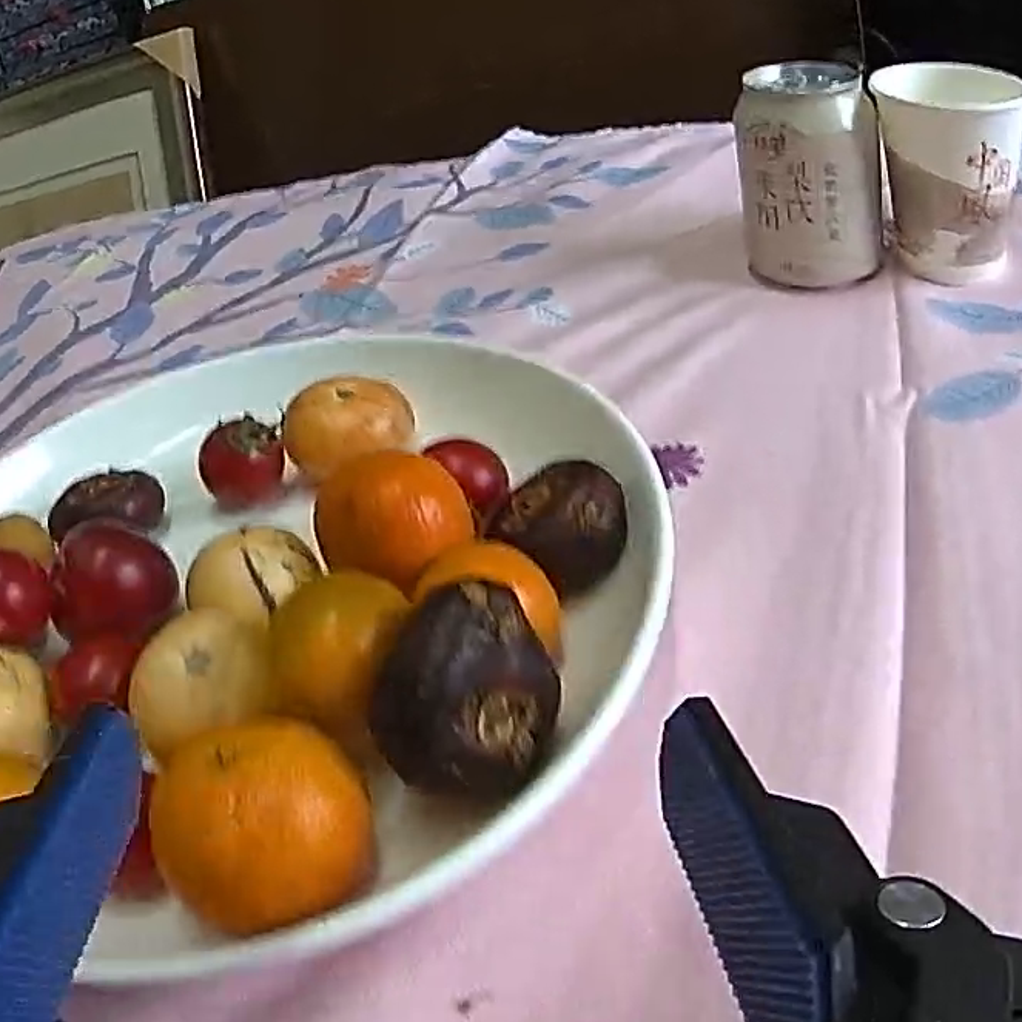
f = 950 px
- Treated as a south-up map, would the chestnut at column 461, row 712 lie to the south of the paper cup at column 950, row 121?
A: yes
B: no
- B
- After a quarter turn clockwise, is the chestnut at column 461, row 712 above or below the paper cup at column 950, row 121?
A: below
B: above
- B
- If the items were numbered upward starting from the bottom of the picture, which of the chestnut at column 461, row 712 or the paper cup at column 950, row 121 gets the larger number?
A: the chestnut
B: the paper cup
- B
- In the picture, if the paper cup at column 950, row 121 slid a little to the right, would the sideways gap between the paper cup at column 950, row 121 and the chestnut at column 461, row 712 widen?
A: no
B: yes
- B
